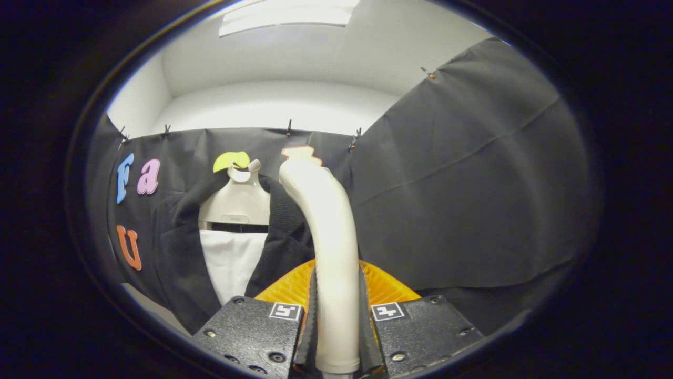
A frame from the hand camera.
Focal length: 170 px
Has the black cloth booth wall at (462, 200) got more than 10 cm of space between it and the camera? Yes.
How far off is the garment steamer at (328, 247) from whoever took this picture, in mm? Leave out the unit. 110
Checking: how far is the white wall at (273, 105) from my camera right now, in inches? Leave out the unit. 36.9
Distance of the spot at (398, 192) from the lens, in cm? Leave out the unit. 55.2
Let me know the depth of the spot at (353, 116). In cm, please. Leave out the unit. 113.5
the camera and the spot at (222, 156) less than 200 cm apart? Yes.
